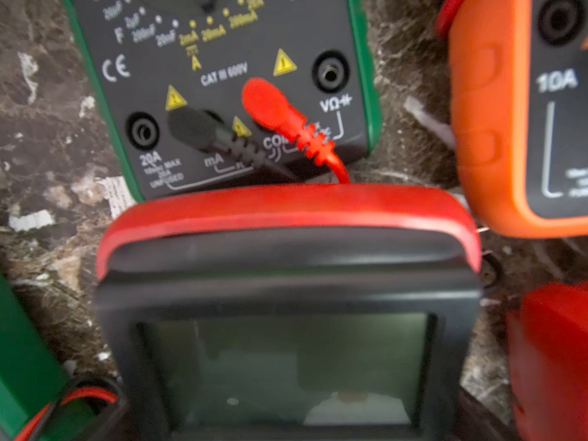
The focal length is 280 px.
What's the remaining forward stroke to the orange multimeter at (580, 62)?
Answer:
About 0.6 centimeters.
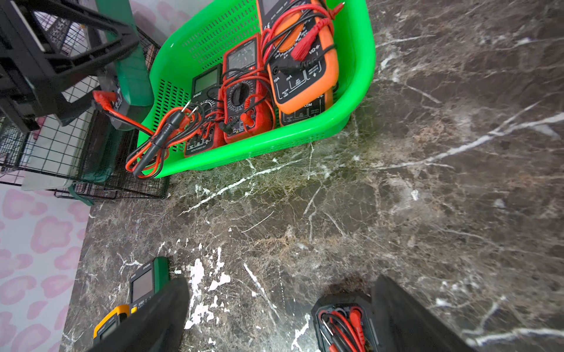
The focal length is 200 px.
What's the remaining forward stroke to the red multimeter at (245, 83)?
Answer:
About 27.4 centimeters.
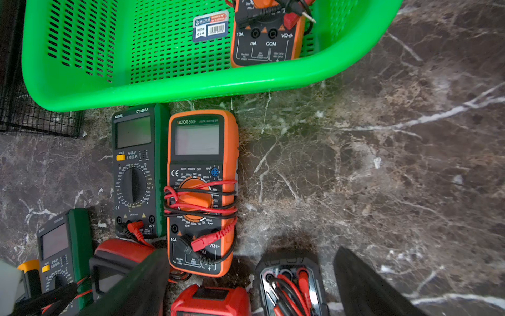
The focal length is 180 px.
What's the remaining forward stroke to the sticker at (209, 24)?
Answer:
About 23.4 centimeters.
